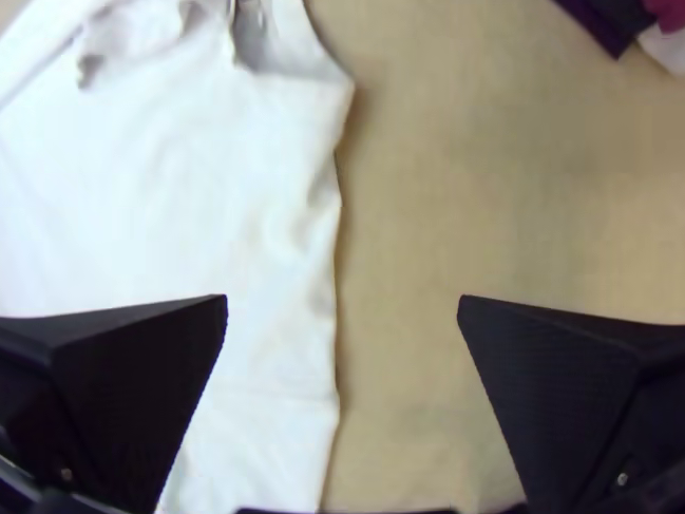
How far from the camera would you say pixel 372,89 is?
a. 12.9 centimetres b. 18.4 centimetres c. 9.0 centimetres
b. 18.4 centimetres
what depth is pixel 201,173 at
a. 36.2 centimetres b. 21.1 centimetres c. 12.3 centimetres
b. 21.1 centimetres
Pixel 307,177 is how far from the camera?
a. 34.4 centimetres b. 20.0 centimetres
b. 20.0 centimetres
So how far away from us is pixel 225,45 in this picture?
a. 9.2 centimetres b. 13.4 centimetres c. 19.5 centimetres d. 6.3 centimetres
c. 19.5 centimetres
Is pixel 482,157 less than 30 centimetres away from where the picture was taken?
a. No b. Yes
b. Yes
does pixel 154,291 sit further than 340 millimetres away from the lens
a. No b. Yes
a. No
